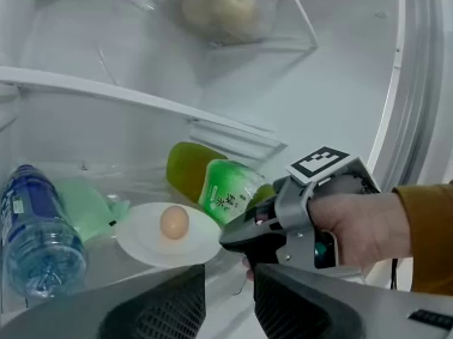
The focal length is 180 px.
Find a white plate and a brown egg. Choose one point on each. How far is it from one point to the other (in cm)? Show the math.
White plate: at (142, 242), depth ≈ 20.4 cm
Brown egg: at (171, 222), depth ≈ 23.5 cm
Gap in the image plane ≈ 3.6 cm
Depth gap = 23.5 - 20.4 = 3.1 cm
Total distance = sqrt(gap in the image plane^2 + depth gap^2) = sqrt(3.6^2 + 3.1^2) = 4.8 cm
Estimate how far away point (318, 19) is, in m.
0.276
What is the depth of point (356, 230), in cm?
12.5
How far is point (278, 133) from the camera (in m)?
0.350
